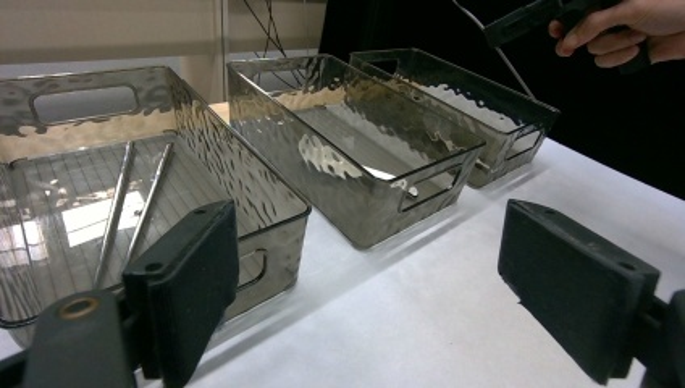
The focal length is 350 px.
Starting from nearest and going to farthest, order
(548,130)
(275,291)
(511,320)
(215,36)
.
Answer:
1. (275,291)
2. (511,320)
3. (548,130)
4. (215,36)

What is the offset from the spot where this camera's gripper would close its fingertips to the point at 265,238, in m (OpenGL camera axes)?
(-0.055, -0.019, -0.093)

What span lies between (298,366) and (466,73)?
489mm

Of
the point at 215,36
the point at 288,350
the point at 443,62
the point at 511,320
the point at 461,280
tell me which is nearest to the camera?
the point at 288,350

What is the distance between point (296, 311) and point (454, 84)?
457 millimetres

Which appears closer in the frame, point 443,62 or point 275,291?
point 275,291

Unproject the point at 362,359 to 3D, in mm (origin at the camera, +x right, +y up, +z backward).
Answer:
(13, -108, -229)

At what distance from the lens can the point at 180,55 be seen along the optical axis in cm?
141.4

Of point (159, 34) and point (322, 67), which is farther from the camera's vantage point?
point (159, 34)

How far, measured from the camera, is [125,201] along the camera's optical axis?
304 millimetres

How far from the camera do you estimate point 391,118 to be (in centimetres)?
43.2

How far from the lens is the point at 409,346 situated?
242 mm

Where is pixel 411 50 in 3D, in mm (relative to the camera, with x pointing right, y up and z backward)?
(116, 242, -590)

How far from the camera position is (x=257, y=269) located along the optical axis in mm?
233

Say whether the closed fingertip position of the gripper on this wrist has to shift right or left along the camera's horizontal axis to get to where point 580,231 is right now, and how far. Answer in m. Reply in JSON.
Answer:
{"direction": "right", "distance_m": 0.045}

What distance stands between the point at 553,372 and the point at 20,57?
160.7cm

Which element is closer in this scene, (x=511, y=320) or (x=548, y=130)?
(x=511, y=320)

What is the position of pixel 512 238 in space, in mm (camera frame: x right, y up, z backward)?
(46, -12, -94)

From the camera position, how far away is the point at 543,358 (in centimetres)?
25.2

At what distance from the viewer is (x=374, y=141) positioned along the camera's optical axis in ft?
1.528

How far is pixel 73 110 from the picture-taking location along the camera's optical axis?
0.356 m

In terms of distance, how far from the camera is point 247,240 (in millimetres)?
197

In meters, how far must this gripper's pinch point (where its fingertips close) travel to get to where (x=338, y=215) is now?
0.202

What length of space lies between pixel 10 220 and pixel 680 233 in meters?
0.672

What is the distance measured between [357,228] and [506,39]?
26.1cm

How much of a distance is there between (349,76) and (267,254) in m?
0.323

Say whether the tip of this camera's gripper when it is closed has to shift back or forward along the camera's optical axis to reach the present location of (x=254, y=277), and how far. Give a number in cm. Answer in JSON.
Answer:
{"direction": "forward", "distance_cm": 12.3}
